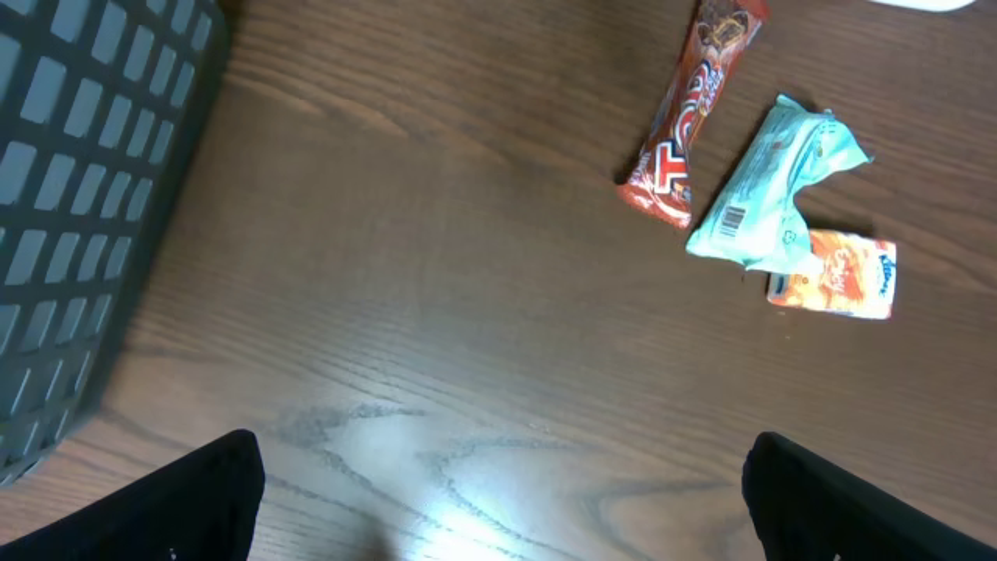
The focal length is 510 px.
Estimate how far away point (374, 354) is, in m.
0.357
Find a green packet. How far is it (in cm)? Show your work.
Location: (753, 232)
Endpoints: (746, 267), (837, 120)
Size in pixels = √((837 − 746)² + (267 − 120)²) = 173 px
Physical size ≈ 10.6 cm
Depth = focal length × physical size ÷ size in pixels = 510 × 10.6 ÷ 173 = 31.2 cm
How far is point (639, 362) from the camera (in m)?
0.362
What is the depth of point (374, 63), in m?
0.355
